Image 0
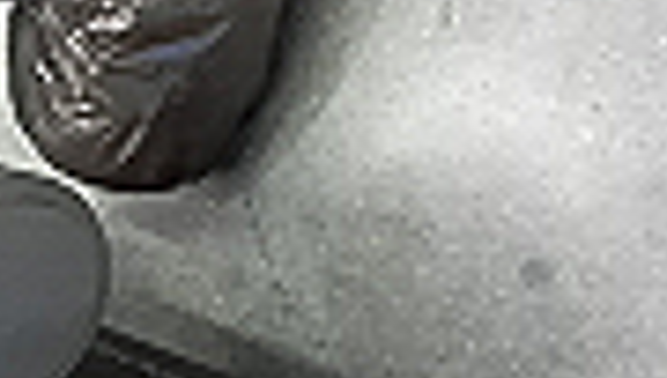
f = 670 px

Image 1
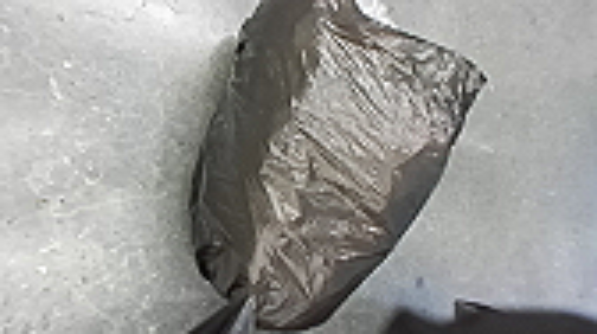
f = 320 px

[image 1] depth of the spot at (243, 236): 28.1 centimeters
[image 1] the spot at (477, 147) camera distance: 78.7 centimeters
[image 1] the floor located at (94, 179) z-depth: 36.9 centimeters
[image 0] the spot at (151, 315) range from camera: 73.3 centimeters
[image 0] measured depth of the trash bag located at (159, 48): 51.0 centimeters
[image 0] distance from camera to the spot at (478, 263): 53.0 centimeters
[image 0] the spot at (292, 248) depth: 62.7 centimeters
